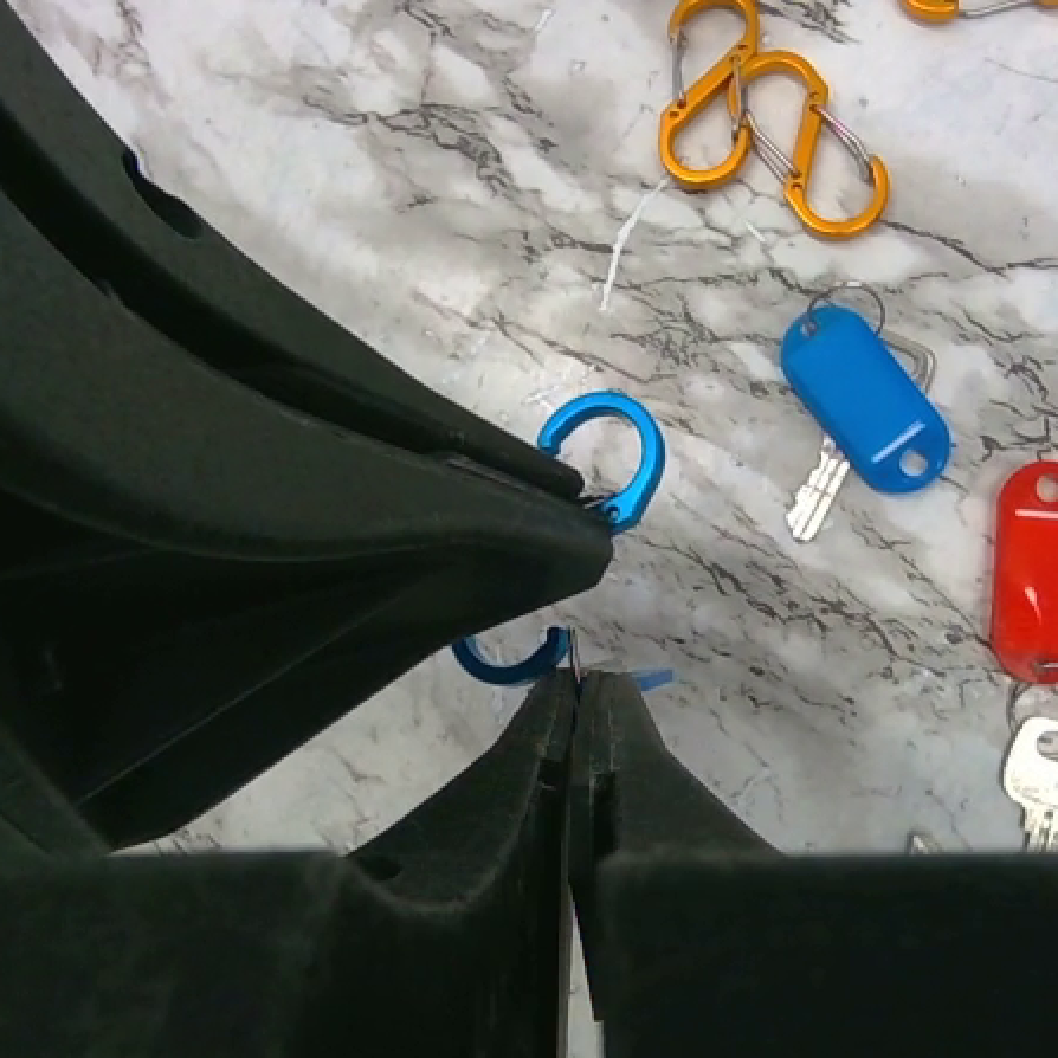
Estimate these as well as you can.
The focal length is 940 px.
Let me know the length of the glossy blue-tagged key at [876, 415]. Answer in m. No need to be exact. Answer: 0.05 m
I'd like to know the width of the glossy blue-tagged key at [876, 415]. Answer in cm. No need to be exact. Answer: 2 cm
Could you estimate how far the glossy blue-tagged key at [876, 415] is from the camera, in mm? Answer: 211 mm
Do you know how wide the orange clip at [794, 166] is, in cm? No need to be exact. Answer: 2 cm
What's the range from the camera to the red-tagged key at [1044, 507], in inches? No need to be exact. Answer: 8 in
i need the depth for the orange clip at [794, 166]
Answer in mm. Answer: 220 mm
